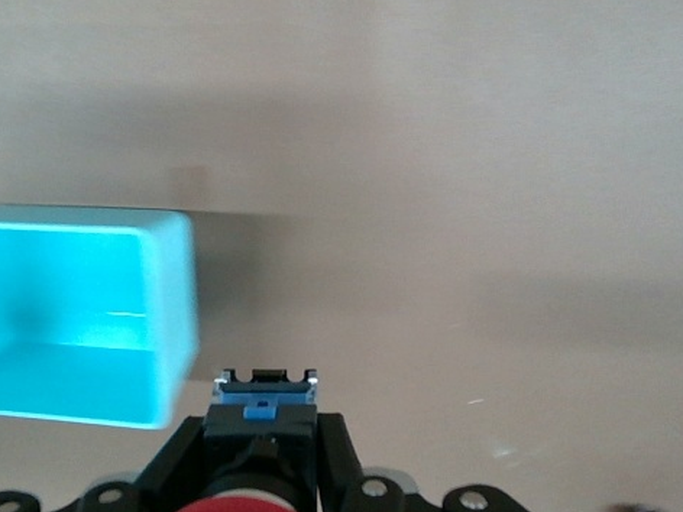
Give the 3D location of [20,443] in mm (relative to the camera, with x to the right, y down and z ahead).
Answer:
(-232, 136, 392)

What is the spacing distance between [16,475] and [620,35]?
48.2 centimetres

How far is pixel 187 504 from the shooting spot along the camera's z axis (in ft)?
0.458

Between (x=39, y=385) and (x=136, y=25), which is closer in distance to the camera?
(x=136, y=25)

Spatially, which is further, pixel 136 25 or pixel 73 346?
pixel 73 346

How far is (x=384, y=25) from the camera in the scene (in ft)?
0.957

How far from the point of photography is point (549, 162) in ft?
1.012

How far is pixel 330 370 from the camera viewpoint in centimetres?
35.6

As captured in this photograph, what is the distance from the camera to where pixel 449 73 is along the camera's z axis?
11.71 inches

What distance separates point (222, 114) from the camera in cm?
31.1

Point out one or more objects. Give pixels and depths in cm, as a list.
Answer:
- cyan-blue box [35,314]: 35.8 cm

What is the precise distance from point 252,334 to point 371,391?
0.083m

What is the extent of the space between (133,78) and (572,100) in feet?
0.786

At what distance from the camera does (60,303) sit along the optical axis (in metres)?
0.355

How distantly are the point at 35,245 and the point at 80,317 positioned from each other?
2.16 inches

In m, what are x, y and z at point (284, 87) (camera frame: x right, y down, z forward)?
(-0.032, -0.093, 0.305)

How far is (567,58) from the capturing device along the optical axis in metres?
0.292

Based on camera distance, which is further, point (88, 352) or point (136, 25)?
point (88, 352)
